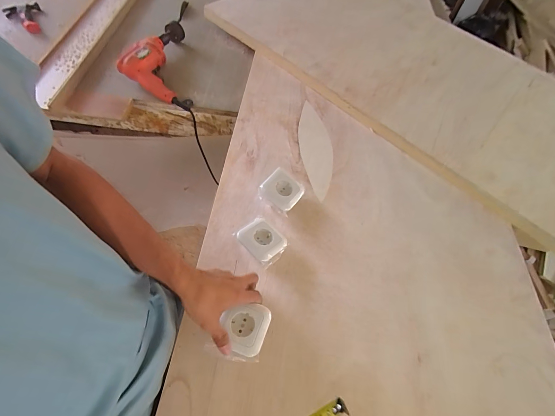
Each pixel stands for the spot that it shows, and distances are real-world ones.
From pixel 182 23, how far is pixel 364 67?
69.0cm

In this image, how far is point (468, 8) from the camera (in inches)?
79.47

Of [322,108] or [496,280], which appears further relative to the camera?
[322,108]

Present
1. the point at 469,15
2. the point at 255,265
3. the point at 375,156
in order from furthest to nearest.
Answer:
the point at 469,15 → the point at 375,156 → the point at 255,265

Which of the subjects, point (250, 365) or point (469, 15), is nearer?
point (250, 365)

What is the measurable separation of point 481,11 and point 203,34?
2186 millimetres

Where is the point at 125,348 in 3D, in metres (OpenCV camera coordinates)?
(-0.189, 0.175, 0.347)

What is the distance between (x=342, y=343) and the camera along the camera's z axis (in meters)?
0.492

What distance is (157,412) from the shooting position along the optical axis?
42.0 cm

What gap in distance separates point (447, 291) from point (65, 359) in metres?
0.618

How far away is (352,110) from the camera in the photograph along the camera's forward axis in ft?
2.549

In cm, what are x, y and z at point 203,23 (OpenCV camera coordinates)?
(-26.6, -66.1, 100.0)

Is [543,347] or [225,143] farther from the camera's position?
[225,143]

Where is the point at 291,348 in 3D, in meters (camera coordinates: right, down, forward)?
(0.025, 0.246, 0.486)

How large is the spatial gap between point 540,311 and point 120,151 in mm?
1249

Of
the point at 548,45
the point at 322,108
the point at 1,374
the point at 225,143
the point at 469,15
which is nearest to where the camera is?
the point at 1,374

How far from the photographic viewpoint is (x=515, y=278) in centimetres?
58.5

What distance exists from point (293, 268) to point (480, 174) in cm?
50.8

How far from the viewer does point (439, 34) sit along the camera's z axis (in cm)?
94.3

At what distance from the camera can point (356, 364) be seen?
0.478 meters

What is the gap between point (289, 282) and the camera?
545 millimetres

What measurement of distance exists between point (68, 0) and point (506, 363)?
1.844m

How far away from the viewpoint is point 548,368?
494mm
